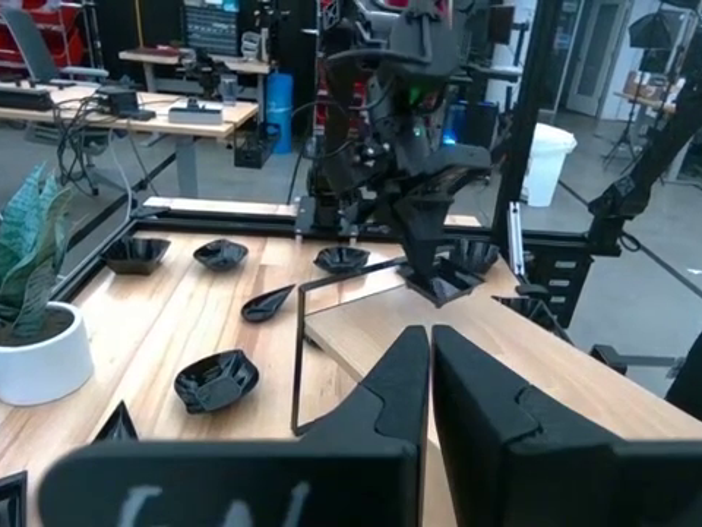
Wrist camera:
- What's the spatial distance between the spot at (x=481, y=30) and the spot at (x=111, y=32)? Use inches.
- 111.8 inches
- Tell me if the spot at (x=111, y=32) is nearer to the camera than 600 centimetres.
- Yes
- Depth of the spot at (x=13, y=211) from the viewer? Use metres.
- 0.504 metres
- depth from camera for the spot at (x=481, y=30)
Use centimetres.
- 348.9 centimetres
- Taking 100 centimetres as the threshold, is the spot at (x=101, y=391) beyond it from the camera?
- No
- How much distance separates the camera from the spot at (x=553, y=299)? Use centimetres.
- 101.6 centimetres
